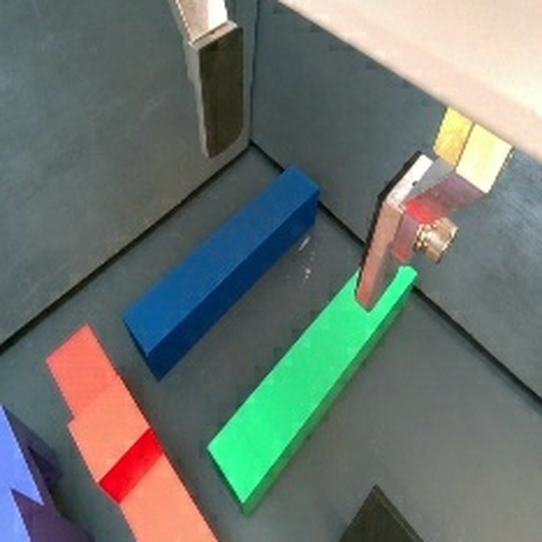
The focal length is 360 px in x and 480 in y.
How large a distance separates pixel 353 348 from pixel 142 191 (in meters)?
0.24

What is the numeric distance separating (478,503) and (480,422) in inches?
1.89

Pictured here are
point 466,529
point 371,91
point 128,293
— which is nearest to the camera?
point 466,529

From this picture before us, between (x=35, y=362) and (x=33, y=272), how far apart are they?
0.195ft

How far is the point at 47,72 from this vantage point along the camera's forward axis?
313mm

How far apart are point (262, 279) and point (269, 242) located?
1.24 inches

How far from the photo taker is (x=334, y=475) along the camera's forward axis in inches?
10.51

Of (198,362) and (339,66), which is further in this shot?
(339,66)

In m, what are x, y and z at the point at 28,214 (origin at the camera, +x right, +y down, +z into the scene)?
(-0.211, -0.037, 0.311)

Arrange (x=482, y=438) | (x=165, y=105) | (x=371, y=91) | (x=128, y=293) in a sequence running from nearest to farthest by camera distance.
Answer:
(x=482, y=438) < (x=371, y=91) < (x=128, y=293) < (x=165, y=105)

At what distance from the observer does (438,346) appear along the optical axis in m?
0.32

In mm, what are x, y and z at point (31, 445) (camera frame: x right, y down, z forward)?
(-155, 85, 230)

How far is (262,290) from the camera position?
0.34m

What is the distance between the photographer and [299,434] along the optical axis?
0.837 ft

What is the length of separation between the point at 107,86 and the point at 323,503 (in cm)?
33.1

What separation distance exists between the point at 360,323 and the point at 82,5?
0.32 meters

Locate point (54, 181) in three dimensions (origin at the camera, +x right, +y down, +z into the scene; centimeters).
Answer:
(-19.4, -6.0, 32.1)

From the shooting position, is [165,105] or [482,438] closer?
[482,438]

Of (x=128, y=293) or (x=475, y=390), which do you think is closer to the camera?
(x=475, y=390)

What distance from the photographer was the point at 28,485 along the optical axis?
19.7cm

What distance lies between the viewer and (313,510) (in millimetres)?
256

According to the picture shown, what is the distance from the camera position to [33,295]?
12.38 inches

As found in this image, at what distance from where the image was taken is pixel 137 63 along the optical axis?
1.167 feet
